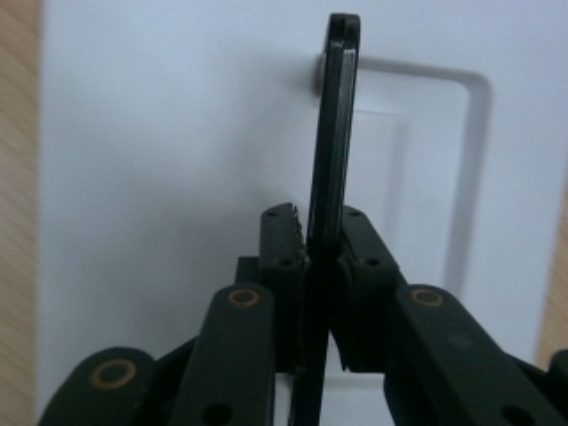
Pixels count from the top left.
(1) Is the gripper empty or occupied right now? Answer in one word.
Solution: Occupied
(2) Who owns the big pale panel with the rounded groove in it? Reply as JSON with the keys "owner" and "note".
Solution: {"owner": null, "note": "The photo doesn't show who owns it."}
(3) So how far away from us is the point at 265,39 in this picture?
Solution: Roughly 14.2 cm
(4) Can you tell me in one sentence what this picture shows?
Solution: A black robot gripper grasps a long, thin, glossy black object above a white panel with a rounded groove, with a wood-grain surface at the edges.
